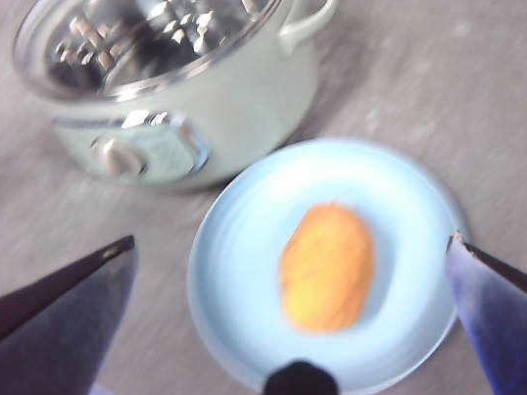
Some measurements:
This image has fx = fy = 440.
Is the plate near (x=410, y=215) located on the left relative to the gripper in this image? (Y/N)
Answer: N
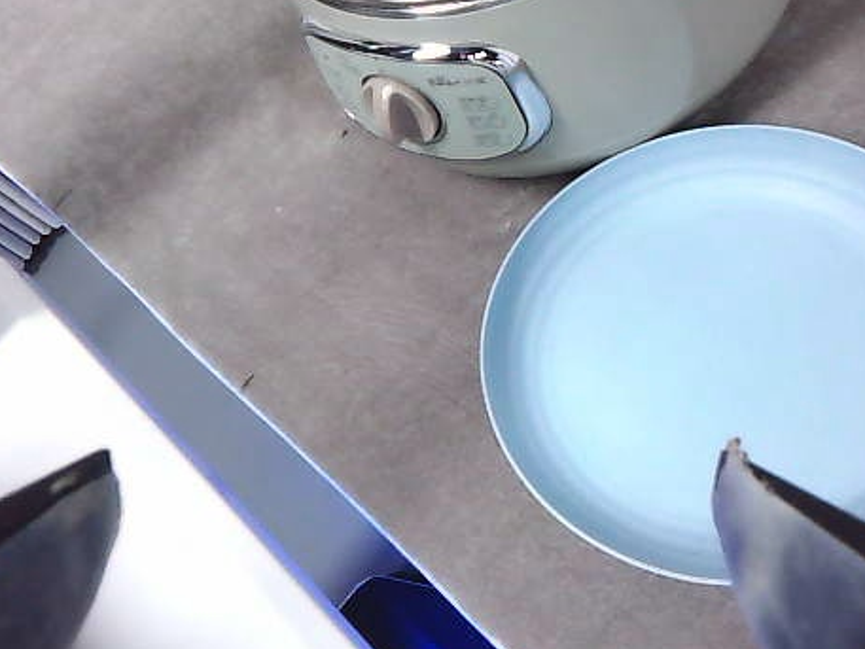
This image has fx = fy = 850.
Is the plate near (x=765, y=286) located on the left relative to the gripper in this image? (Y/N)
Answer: N
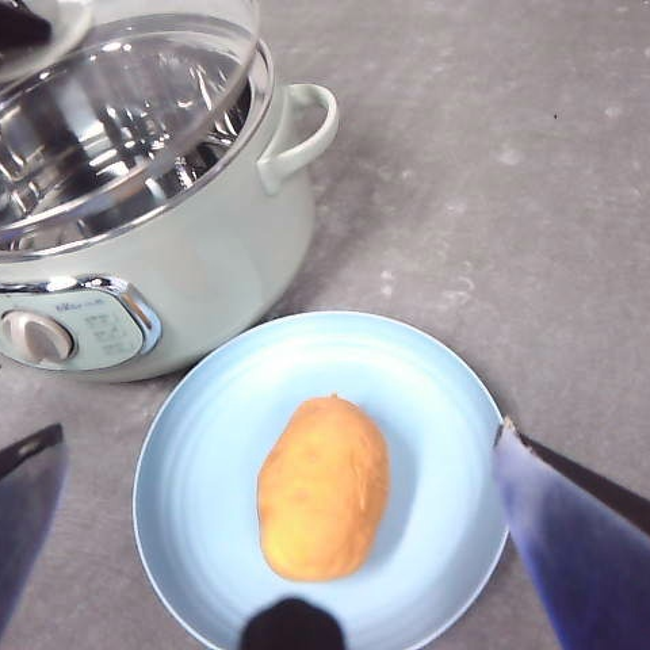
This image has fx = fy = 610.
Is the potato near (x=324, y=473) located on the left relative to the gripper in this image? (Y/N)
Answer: N
